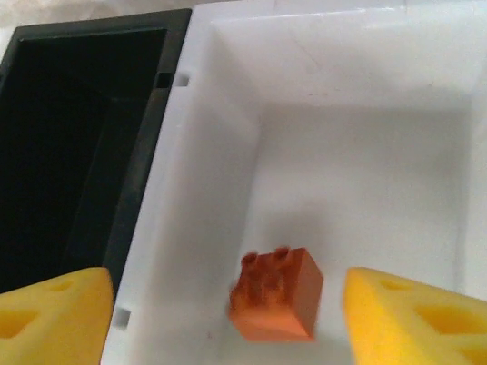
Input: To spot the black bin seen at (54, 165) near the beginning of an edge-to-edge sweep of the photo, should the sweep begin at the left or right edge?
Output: left
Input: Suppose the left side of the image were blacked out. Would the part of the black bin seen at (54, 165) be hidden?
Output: yes
